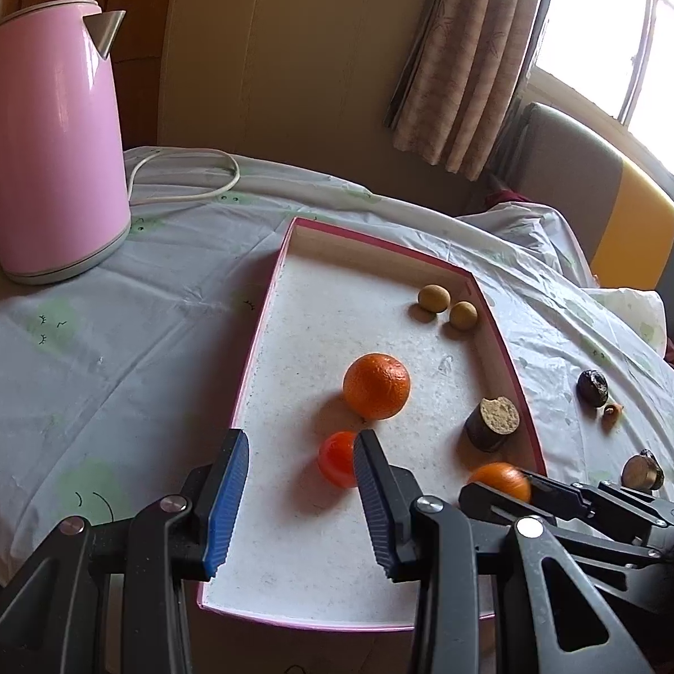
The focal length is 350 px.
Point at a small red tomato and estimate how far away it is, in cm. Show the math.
Location: (336, 458)
Endpoints: (336, 486), (337, 431)
Size in the image = √((337 - 336)² + (486 - 431)²) = 55 px
True size ≈ 2.7 cm
Distance from the camera = focal length × true size / size in the image = 350 × 2.7 / 55 = 17.2 cm
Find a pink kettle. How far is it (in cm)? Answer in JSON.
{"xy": [45, 139], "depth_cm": 16.7}
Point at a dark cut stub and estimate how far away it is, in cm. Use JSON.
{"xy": [491, 423], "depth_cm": 19.4}
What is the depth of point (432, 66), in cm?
73.5
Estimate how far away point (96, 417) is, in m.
0.173
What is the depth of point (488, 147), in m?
0.842
